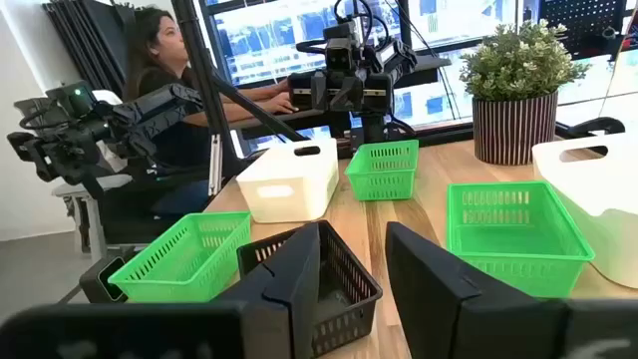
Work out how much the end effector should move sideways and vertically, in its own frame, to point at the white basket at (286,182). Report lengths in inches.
2.5 in left, then 4.4 in down
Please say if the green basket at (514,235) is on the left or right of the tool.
Right
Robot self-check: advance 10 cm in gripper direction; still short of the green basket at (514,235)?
Yes
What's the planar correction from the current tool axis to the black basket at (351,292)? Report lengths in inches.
0.7 in right, then 6.6 in down
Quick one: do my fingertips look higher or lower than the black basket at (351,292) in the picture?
Higher
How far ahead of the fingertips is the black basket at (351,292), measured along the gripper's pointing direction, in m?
Around 0.173 m
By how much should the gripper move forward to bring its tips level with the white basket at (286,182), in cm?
Around 34.3 cm
